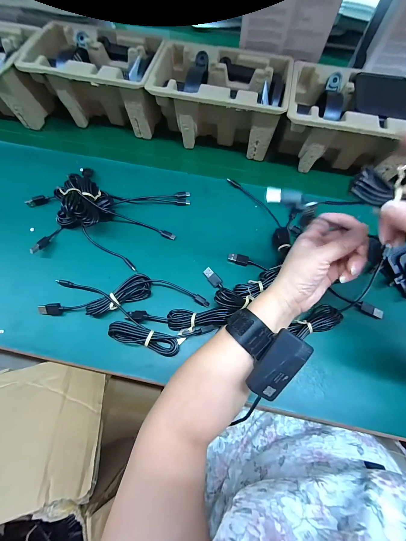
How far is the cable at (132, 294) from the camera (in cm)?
33.5
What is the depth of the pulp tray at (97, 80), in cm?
44.9
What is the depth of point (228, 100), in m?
0.38
